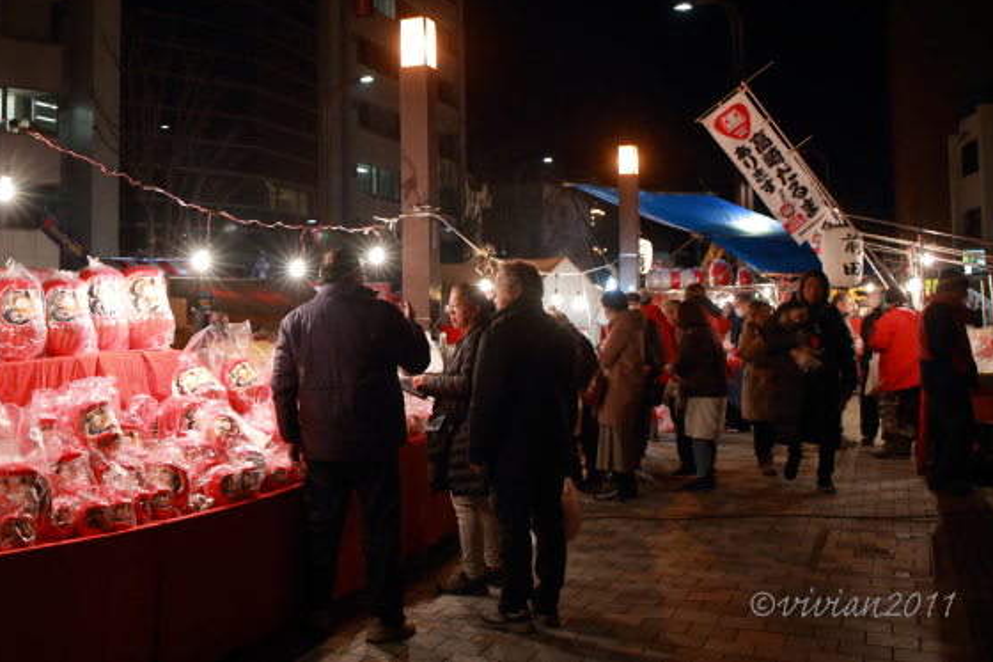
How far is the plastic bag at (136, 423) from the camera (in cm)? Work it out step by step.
Edge pixels: (139, 394), (139, 446)
Real size ≈ 31.7 cm
Size in the image = 446 - 394 = 52 px
Focal length ≈ 790 px
Depth = focal length × real size / size in the image = 790 × 31.7 / 52 = 481.6 cm
